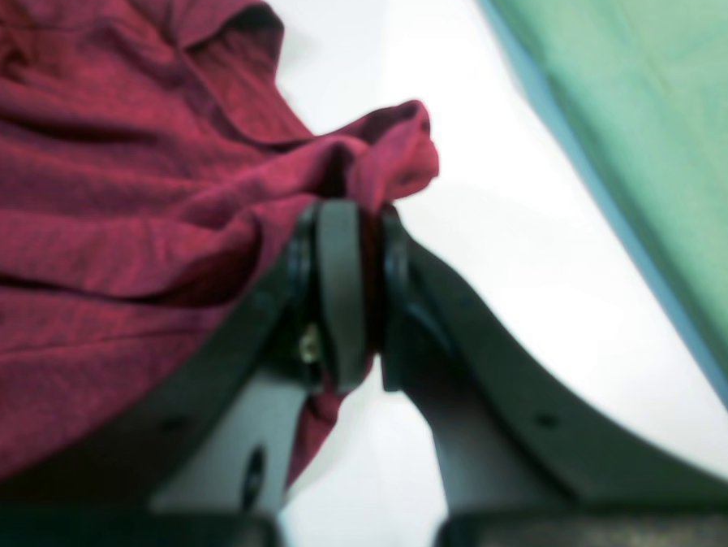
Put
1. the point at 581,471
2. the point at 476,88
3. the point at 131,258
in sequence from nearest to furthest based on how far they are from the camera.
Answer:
1. the point at 581,471
2. the point at 131,258
3. the point at 476,88

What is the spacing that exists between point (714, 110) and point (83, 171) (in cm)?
26.6

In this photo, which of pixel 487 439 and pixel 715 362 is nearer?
pixel 487 439

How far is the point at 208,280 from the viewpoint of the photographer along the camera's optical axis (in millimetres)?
146

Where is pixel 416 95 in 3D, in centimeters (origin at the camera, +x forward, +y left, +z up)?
(19.6, -2.3, 7.9)

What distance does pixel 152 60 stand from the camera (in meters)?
0.165

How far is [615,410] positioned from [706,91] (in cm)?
15.5

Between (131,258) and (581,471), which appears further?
(131,258)

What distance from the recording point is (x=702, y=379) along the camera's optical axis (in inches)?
6.91

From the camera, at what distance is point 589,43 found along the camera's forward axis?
20.3 cm

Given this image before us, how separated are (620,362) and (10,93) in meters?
0.245

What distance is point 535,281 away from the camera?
178 mm

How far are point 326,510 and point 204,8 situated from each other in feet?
0.618

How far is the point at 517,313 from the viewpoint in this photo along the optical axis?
174 mm

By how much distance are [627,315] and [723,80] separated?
129 millimetres

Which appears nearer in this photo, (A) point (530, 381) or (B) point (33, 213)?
(A) point (530, 381)

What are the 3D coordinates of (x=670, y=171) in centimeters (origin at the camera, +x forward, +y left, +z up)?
(19.0, -13.2, 4.4)

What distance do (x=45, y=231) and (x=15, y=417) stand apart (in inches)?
2.30

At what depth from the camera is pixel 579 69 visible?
7.81 inches

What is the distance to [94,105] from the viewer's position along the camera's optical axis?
159 millimetres

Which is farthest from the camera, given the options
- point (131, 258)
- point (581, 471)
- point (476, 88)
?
point (476, 88)

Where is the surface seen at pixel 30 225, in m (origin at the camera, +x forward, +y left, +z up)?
(0.146, 0.110, 0.016)

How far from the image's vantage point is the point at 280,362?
81 mm
